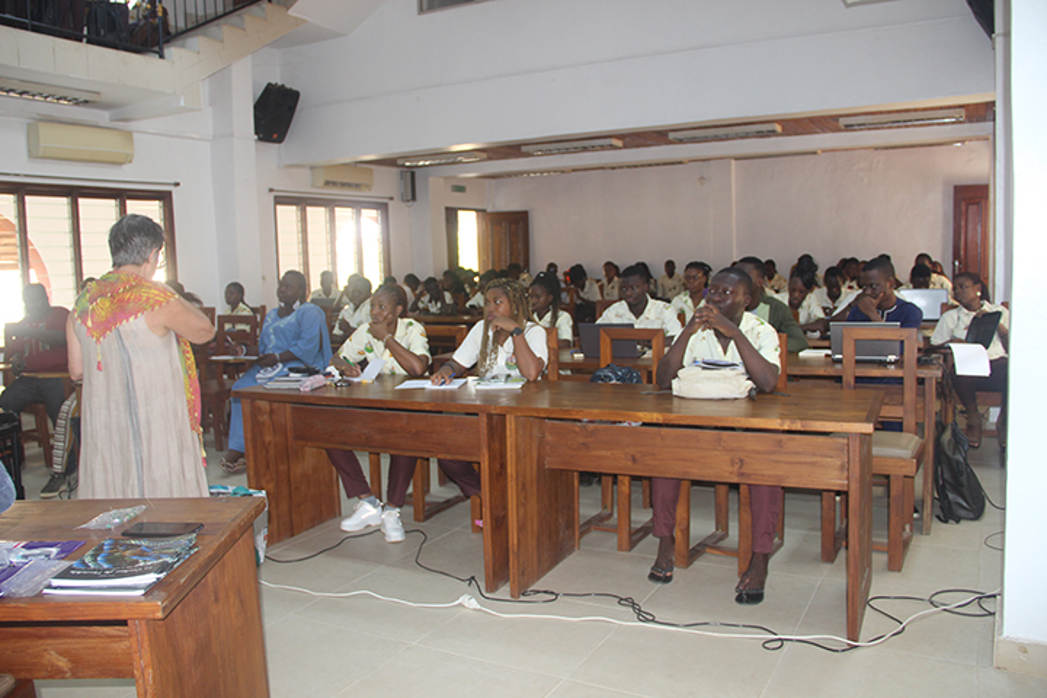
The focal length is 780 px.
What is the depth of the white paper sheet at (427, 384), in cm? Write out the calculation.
Endpoints: (398, 385), (465, 383)
Real size ≈ 30.4 cm
Size in the image = √((465 - 398)² + (385 - 383)²) = 67 px
Distance from the camera = focal length · real size / size in the image = 780 · 30.4 / 67 = 353.9 cm
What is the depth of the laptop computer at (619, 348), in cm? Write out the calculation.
Endpoints: (579, 342), (637, 342)
Real size ≈ 35.8 cm
Size in the image = 637 - 579 = 58 px
Distance from the camera = focal length · real size / size in the image = 780 · 35.8 / 58 = 481.4 cm
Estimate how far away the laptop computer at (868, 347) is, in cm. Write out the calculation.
Endpoints: (830, 344), (902, 344)
Real size ≈ 35.8 cm
Size in the image = 902 - 830 = 72 px
Distance from the camera = focal length · real size / size in the image = 780 · 35.8 / 72 = 387.8 cm
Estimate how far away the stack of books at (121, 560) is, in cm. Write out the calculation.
Endpoints: (43, 593), (195, 533)
Real size ≈ 31.2 cm
Size in the image = √((195 - 43)² + (593 - 533)²) = 163 px
Distance from the camera = focal length · real size / size in the image = 780 · 31.2 / 163 = 149.3 cm
